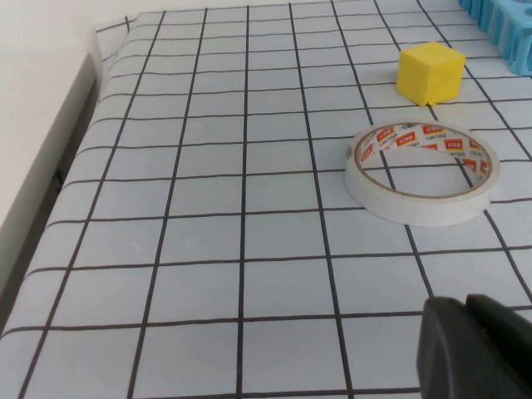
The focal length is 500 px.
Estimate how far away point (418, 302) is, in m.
0.27
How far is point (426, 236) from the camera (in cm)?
30.2
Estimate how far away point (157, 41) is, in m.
0.56
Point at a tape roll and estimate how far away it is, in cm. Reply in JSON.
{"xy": [416, 208], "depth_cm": 30.3}
